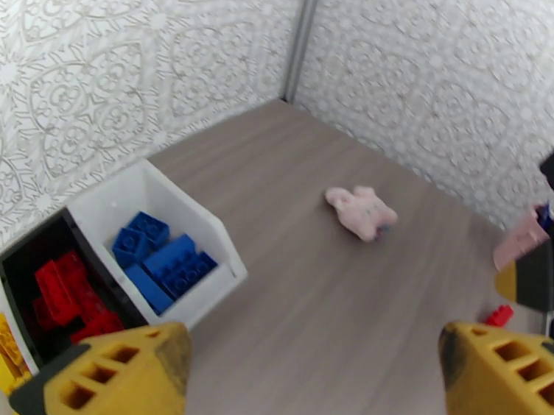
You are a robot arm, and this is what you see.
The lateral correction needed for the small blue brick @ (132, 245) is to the left.
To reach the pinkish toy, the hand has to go right.
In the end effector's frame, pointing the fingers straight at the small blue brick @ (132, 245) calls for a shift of 19 cm to the left and 10 cm down.
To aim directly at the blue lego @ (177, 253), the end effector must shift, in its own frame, down.
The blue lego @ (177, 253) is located 26 cm from the end effector's fingertips.
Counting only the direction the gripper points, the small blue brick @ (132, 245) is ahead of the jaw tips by 17 cm.
